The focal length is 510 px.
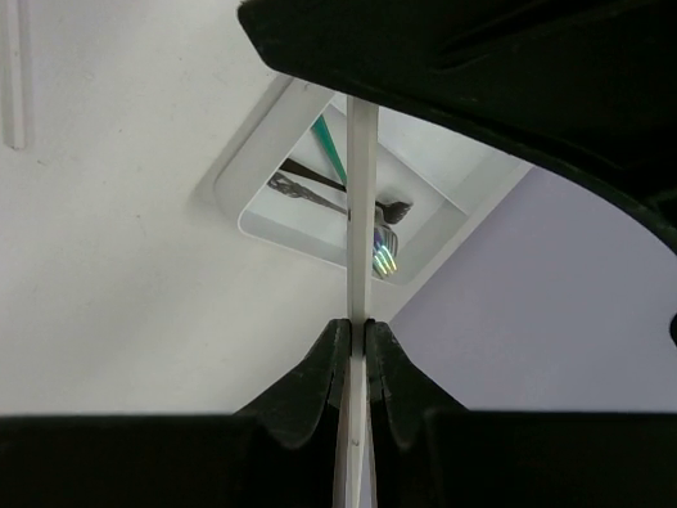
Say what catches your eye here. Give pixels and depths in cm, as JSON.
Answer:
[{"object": "tray", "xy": [235, 171], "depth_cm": 33.3}]

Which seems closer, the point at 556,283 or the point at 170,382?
the point at 170,382

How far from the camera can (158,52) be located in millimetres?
264

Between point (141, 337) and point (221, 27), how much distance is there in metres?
0.246

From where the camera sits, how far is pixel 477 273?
62.4cm

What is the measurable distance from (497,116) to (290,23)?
4.3 cm

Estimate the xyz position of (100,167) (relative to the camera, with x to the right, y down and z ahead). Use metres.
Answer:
(-0.133, -0.048, 0.288)

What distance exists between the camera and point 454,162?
49.1cm

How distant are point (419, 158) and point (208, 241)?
20.0cm

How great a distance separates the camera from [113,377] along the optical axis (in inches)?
16.42

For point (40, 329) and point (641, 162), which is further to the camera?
point (40, 329)

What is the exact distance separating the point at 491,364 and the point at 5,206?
0.505m

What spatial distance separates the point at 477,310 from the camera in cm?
61.5

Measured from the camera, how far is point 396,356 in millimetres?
107

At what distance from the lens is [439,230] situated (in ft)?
1.745

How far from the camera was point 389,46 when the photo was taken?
0.094 metres

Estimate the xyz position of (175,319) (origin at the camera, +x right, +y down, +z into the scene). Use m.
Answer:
(-0.132, 0.053, 0.414)

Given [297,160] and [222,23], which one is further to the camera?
[297,160]
